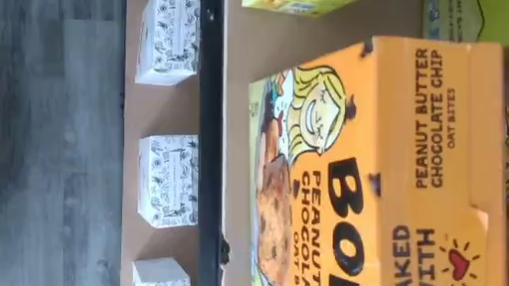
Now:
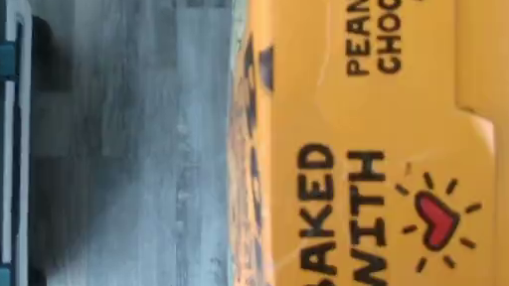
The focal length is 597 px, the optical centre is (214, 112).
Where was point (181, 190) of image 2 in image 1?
[68, 196]
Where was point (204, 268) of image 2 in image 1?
[91, 270]
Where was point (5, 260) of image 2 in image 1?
out of view
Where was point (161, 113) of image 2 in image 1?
[48, 122]
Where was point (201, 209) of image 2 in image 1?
[88, 213]
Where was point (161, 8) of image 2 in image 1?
[48, 18]
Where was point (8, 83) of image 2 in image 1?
out of view
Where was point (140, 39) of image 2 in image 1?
[26, 48]
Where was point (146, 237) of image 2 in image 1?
[33, 244]
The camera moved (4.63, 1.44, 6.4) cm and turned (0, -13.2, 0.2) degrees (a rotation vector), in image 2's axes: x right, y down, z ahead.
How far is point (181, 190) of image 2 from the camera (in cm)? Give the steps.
Match in image 1: (68, 196)
Lens distortion: small
Without the rotation = (68, 196) rotated by (0, 13.2, -0.2) degrees = (209, 194)
Parallax in x = 209 - 181 = 28 px
Pixels from centre = 209 - 214 = -5 px
Depth = (focal length * move right - pixels from centre * move ahead) / parallax = (597 * 4.63 - (-5) * 6.4) / 28 = (2764.11 - (-32)) / 28 = 2796.11 / 28 = 99.9 cm
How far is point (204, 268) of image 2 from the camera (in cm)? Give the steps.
Match in image 1: (91, 270)
Lens distortion: small
Without the rotation = (91, 270) rotated by (0, 13.2, -0.2) degrees = (231, 267)
Parallax in x = 231 - 204 = 27 px
Pixels from centre = 231 - 214 = 17 px
Depth = (focal length * move right - pixels from centre * move ahead) / parallax = (597 * 4.63 - 17 * 6.4) / 27 = (2764.11 - 108.8) / 27 = 2655.31 / 27 = 98.3 cm
